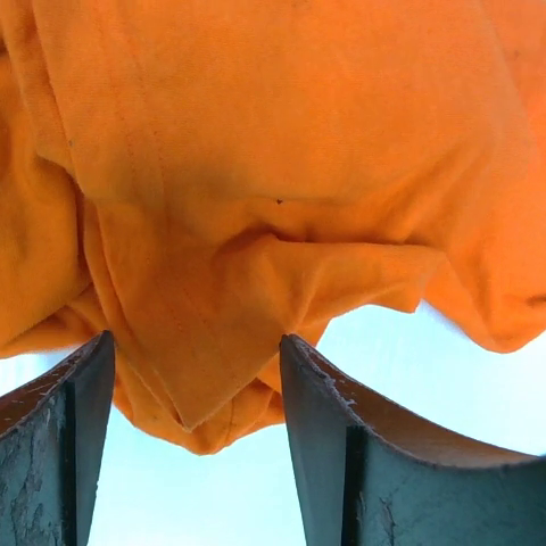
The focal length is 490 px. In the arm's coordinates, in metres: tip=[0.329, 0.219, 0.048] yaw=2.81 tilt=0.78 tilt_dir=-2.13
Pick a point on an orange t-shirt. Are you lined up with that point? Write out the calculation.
Orange t-shirt: at (33, 173)
Spot straight below the gripper: (190, 337)
Gap right in the image ≈ -0.047 m
Gap up in the image ≈ 0.051 m
Image right, in the arm's axes = (cos(yaw), sin(yaw)) = (cos(2.81), sin(2.81)) = (-0.946, 0.326)
Image up, in the arm's axes = (-sin(yaw), cos(yaw)) = (-0.326, -0.946)
Move = gap right × image right + gap up × image up = -0.047 × (-0.946, 0.326) + 0.051 × (-0.326, -0.946) = (0.028, -0.064) m
Goal = tip + move = (0.329, 0.219) + (0.028, -0.064) = (0.357, 0.155) m
Length of the move = √(0.028² + (-0.064)²) = 0.070 m
Lined up (within 0.02 m)? 0.070 ≥ 0.02, so no
